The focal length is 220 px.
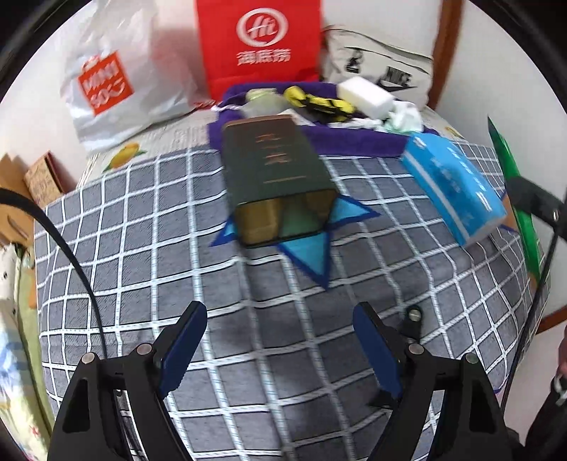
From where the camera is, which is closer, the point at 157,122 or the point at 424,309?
the point at 424,309

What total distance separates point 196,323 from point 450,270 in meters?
0.238

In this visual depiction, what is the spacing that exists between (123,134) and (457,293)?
54.2 centimetres

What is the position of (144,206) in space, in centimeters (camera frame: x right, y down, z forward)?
(-15.4, -4.6, 21.1)

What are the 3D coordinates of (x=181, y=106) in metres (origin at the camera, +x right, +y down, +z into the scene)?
(-0.176, -0.252, 0.303)

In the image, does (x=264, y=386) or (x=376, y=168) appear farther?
(x=376, y=168)

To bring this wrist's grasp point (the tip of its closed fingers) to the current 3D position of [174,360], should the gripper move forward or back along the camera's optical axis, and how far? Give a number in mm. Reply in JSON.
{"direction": "back", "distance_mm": 61}

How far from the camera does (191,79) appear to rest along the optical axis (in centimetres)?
29.9

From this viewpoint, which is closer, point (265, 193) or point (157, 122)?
point (265, 193)

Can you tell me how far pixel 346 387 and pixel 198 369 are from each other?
11.1 centimetres

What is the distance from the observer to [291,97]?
276 mm

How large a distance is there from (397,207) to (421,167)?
3.16 inches

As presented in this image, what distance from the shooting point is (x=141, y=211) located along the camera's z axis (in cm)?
20.8

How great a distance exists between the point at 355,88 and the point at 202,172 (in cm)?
26.3

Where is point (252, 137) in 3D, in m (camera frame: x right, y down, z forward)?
(-0.025, -0.098, 0.177)

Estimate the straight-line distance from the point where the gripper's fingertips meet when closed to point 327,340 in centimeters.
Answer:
5.5

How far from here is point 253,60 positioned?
0.295 meters

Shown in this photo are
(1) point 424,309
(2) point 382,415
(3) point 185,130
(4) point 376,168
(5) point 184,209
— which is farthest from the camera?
(3) point 185,130

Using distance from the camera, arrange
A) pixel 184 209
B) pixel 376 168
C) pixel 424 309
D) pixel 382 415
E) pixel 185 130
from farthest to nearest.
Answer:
1. pixel 185 130
2. pixel 376 168
3. pixel 184 209
4. pixel 424 309
5. pixel 382 415

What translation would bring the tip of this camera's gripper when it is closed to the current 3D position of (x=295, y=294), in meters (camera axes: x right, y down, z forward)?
(0.012, 0.003, 0.039)

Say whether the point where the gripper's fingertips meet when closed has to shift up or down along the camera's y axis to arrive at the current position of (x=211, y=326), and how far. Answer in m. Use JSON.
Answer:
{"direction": "down", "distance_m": 0.026}

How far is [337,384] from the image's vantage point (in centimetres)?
13.3

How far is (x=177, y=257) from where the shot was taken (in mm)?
184

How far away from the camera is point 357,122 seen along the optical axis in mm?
288

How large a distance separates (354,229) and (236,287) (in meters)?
0.123

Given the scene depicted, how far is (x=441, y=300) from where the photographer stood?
165 millimetres

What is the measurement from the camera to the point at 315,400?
4.85 inches
